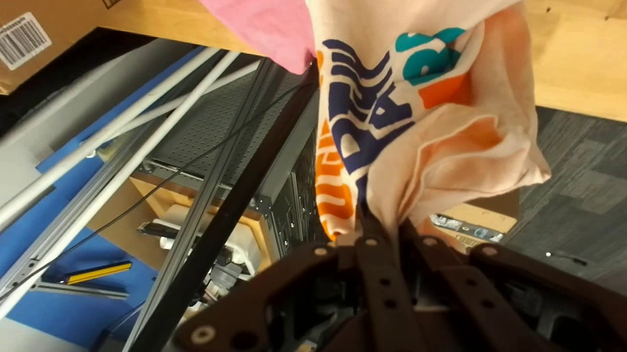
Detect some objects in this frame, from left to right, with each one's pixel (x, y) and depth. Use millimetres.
white pipe: [8, 211]; 917 mm
cardboard box: [33, 33]; 529 mm
white pipe: [67, 95]; 1068 mm
cardboard box: [124, 234]; 1533 mm
white pipe: [145, 118]; 1325 mm
cardboard box: [168, 195]; 1224 mm
pink cloth: [281, 31]; 546 mm
cardboard box: [498, 214]; 878 mm

